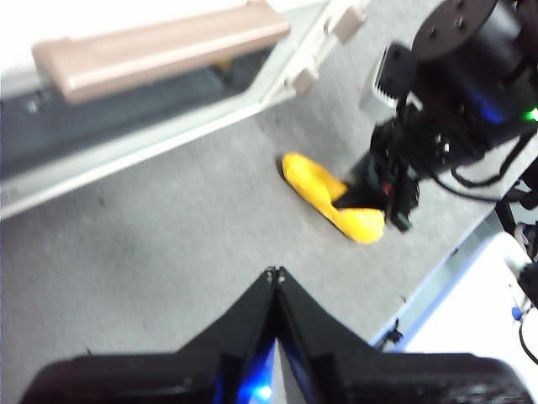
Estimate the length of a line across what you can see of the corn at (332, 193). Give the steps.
True size ≈ 3.9 cm
Edges: (319, 211), (341, 182)
Size in the image = √((341 − 319)² + (211 − 182)²) = 36 px
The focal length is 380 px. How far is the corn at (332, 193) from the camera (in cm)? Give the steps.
Depth = focal length × true size / size in the image = 380 × 3.9 / 36 = 41.2 cm
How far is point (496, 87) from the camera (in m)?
0.24
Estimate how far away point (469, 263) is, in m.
0.51
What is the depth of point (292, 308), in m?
0.10
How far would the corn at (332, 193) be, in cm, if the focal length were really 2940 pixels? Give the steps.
Depth = focal length × true size / size in the image = 2940 × 3.9 / 36 = 318.5 cm
